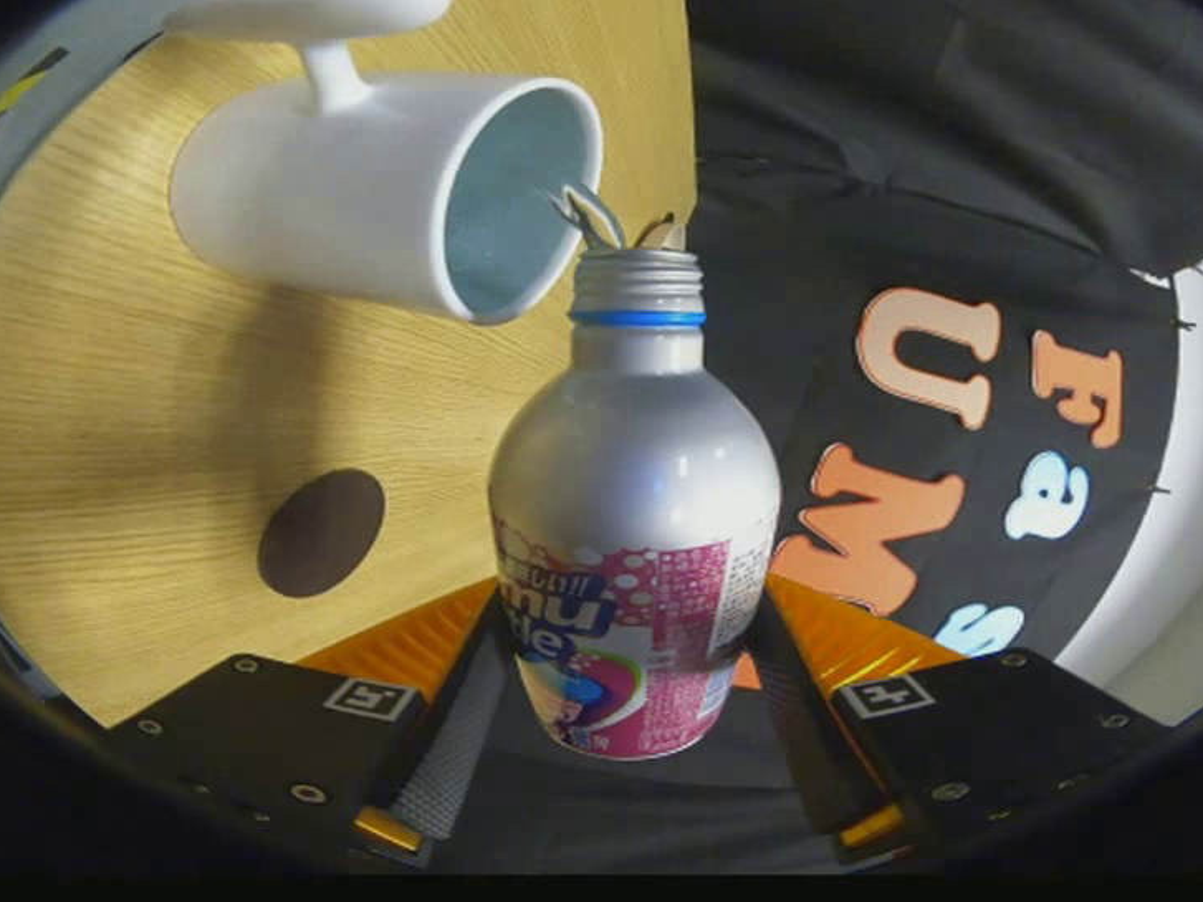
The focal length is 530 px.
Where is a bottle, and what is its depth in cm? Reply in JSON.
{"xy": [634, 470], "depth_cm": 10.0}
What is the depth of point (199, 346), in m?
0.160
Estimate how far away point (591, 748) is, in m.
0.120
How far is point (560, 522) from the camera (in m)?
0.102
